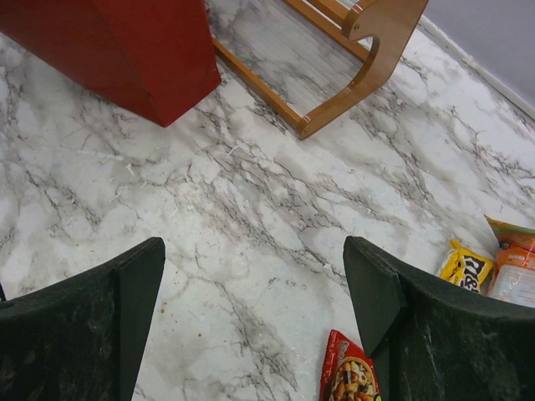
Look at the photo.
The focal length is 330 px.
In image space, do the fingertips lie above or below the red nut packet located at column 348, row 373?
above
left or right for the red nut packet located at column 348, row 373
right
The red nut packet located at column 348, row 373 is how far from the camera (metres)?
0.296
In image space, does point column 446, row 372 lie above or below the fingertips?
below
